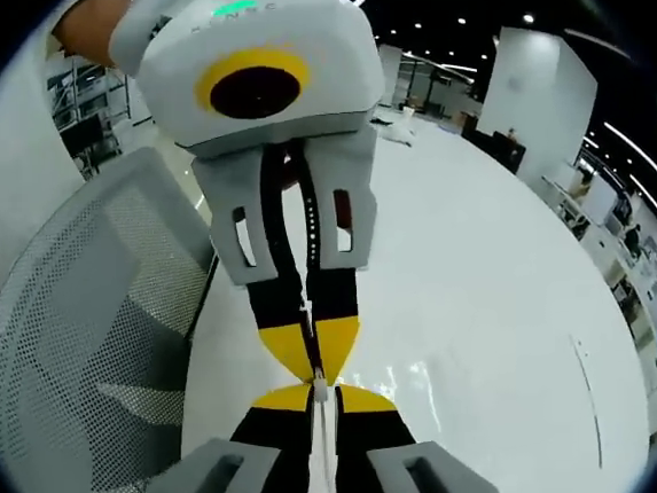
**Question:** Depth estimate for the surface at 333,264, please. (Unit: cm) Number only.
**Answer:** 10.2

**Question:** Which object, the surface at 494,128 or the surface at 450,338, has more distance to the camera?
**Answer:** surface at 494,128

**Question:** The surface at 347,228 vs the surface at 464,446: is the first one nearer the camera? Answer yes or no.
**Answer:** Yes

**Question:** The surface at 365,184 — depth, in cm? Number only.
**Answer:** 9.6

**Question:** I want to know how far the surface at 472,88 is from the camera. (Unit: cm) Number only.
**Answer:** 247.2

